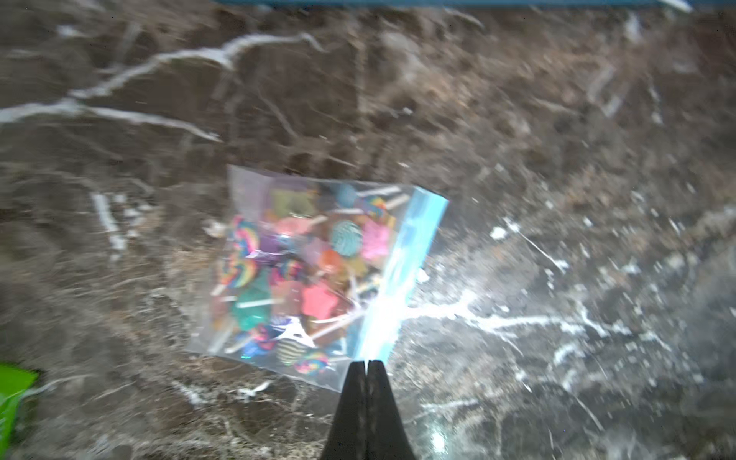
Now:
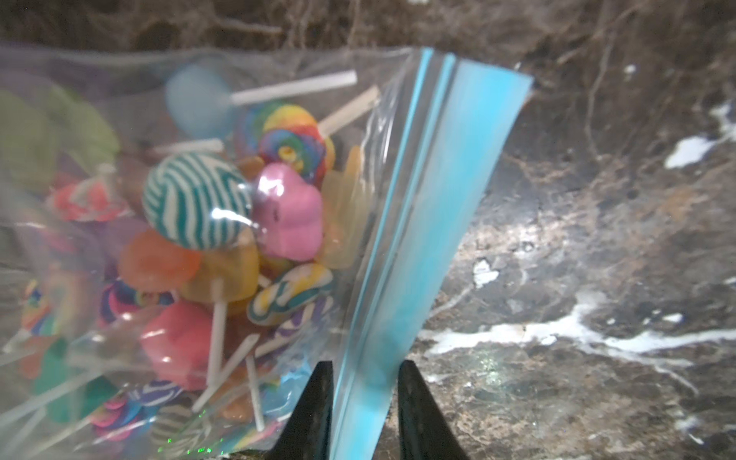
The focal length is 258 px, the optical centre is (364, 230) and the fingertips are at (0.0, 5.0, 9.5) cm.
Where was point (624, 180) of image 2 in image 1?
[477, 240]
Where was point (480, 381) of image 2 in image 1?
[418, 340]
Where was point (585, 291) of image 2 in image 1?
[466, 291]
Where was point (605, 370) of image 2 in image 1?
[479, 338]
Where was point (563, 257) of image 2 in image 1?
[456, 272]
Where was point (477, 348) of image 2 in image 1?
[418, 319]
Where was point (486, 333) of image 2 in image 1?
[422, 310]
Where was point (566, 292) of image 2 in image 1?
[458, 290]
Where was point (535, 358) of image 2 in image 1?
[445, 327]
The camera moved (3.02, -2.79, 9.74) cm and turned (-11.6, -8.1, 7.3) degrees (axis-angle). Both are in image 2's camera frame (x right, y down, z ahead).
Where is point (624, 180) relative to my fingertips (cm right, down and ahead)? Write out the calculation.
Match in image 1: (477, 240)
Lens distortion: small
Without the rotation = (477, 240) rotated by (11.6, 8.1, -7.3) degrees = (523, 168)
Shift in x = 523 − 624 = -101 px
Pixels from centre = 523 − 364 = 159 px
Depth = (focal length × move right − pixels from centre × move ahead) / shift = (258 × 3.02 − 159 × 9.74) / (-101) = (779.16 − 1548.66) / (-101) = -769.5 / (-101) = 7.6 cm
Right of the camera = (x − centre x) × depth / focal length = (624 − 364) × 7.6 / 258 = 7.7 cm
Down from the camera = (y − centre y) × depth / focal length = (180 − 230) × 7.6 / 258 = -1.5 cm
From the fingertips = (right, down, depth) − fingertips = (7.7, -1.5, 7.6) − (0.0, 5.0, 9.5) = (7.7, -6.5, -1.9) cm
If I closed now, would that point be between the fingertips? no
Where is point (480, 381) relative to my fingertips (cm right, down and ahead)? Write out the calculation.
Match in image 1: (418, 340)
Lens distortion: small
Without the rotation = (418, 340) rotated by (11.6, 8.1, -7.3) degrees = (463, 276)
Shift in y = 276 − 381 = -105 px
Pixels from centre = 276 − 230 = 46 px
Depth = (focal length × move down − pixels from centre × move ahead) / shift = (258 × (-2.79) − 46 × 9.74) / (-105) = (-719.82 − 448.04) / (-105) = -1167.86 / (-105) = 11.1 cm
Right of the camera ≈ 5.0 cm
Down from the camera ≈ 6.1 cm
From the fingertips = (right, down, depth) − fingertips = (5.0, 6.1, 11.1) − (0.0, 5.0, 9.5) = (5.0, 1.1, 1.6) cm
If I closed now, would that point be between the fingertips? maybe
